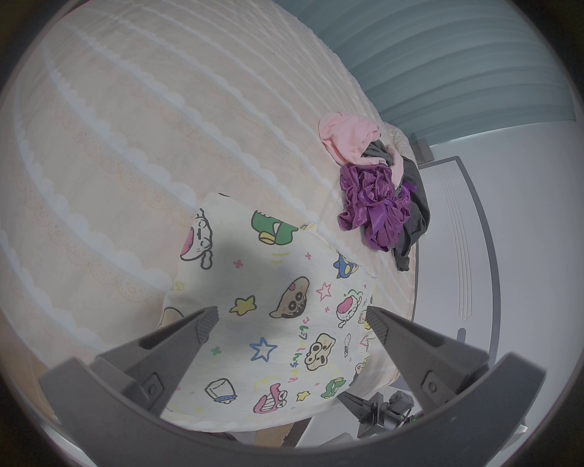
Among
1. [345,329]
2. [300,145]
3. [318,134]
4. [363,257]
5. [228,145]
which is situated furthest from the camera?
[363,257]

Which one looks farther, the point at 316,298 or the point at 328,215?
the point at 328,215

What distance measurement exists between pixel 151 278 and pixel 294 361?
0.155m

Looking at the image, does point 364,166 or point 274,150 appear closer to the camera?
point 274,150

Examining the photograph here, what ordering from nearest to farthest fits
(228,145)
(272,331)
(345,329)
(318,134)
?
(272,331) → (228,145) → (345,329) → (318,134)

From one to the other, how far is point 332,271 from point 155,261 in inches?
7.44

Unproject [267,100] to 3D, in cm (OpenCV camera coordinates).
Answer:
(-3.8, -21.1, 20.3)

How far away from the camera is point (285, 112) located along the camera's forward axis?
8.83 inches

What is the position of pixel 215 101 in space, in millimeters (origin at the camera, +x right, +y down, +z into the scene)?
(-94, -165, 148)

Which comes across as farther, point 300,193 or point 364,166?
point 364,166

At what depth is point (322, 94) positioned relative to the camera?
0.327 m

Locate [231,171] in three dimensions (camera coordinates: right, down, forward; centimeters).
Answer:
(-6.5, -6.7, 15.8)

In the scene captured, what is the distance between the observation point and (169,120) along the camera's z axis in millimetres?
115

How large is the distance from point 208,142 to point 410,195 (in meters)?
0.576

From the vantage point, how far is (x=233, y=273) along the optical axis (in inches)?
4.91

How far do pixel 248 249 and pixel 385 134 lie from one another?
3.312ft

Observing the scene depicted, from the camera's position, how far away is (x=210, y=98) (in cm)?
14.4

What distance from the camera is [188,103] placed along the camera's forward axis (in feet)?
0.415

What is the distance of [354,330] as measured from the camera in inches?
8.24

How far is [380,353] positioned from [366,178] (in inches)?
19.60

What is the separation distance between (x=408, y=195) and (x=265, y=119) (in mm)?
470

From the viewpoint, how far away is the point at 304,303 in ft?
0.520

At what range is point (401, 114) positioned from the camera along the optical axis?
97.7 cm
